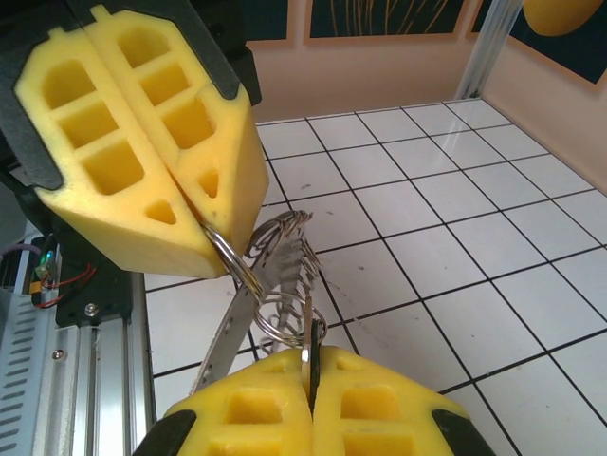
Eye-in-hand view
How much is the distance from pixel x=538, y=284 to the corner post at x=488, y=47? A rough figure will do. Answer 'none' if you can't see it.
roughly 0.56 m

